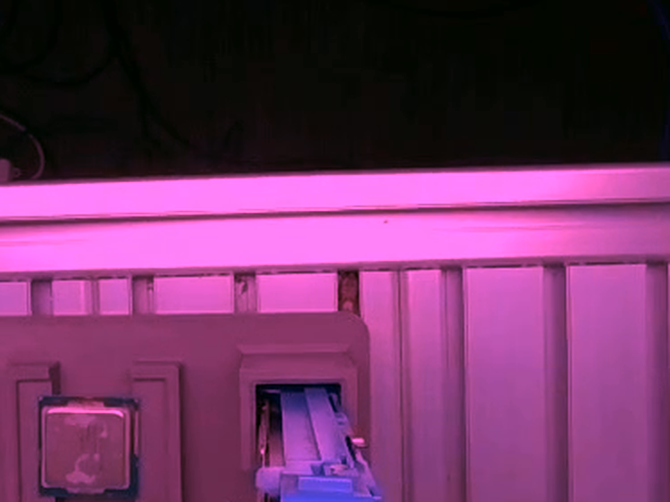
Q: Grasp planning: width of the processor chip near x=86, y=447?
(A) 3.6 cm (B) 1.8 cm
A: A
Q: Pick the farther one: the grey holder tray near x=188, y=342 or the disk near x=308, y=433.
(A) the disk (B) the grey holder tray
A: B
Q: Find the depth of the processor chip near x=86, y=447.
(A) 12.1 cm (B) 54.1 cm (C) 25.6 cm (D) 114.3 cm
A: C
